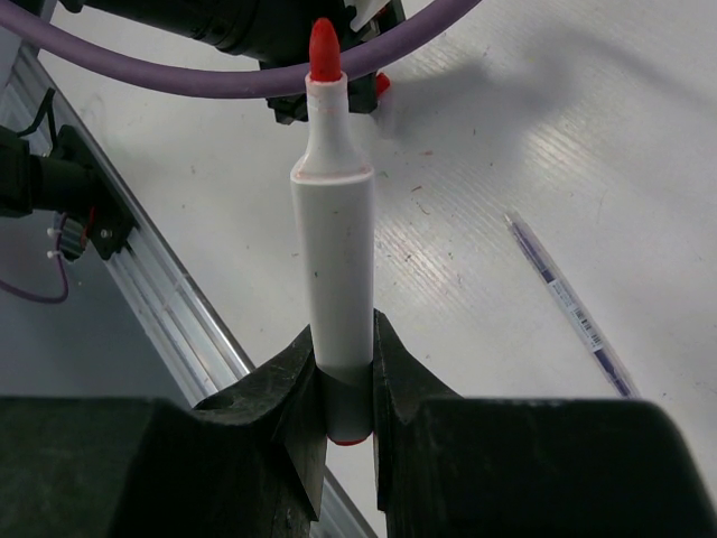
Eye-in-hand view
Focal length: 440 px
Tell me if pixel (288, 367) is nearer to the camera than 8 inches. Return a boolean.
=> True
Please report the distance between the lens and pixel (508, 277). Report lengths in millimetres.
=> 296 millimetres.
